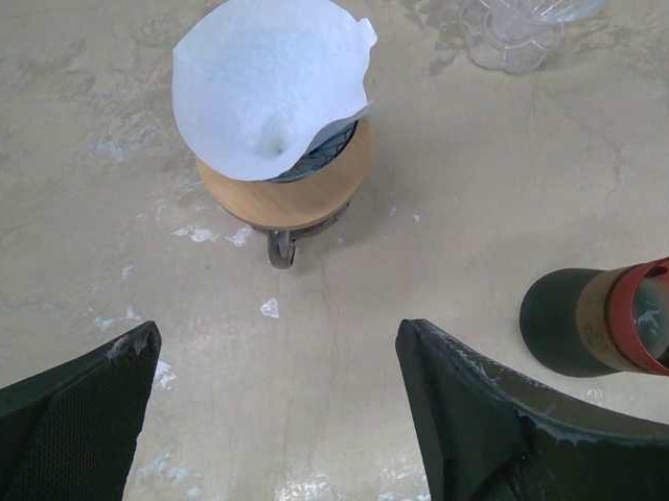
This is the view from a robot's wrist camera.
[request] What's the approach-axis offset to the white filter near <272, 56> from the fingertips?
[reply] The axial distance from the jaws to the white filter near <272, 56> is 18.2 cm.
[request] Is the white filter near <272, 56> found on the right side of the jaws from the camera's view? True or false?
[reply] false
